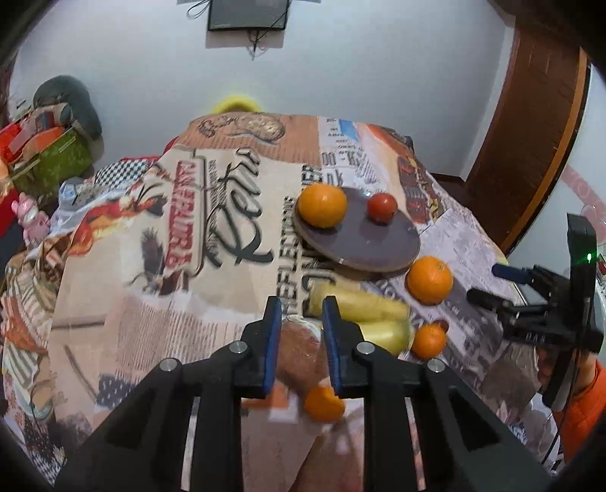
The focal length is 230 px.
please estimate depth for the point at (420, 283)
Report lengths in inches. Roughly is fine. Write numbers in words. Ten inches.
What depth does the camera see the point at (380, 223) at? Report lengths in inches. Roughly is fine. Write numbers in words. Fourteen inches.
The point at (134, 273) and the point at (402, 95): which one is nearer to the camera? The point at (134, 273).
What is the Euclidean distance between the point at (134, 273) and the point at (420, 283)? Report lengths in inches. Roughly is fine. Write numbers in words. Fourteen inches.
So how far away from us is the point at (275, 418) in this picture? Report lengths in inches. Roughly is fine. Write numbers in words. Six inches.
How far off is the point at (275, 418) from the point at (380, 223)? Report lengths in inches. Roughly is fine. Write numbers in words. Twelve inches.
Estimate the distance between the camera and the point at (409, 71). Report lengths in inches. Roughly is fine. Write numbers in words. Forty-three inches.
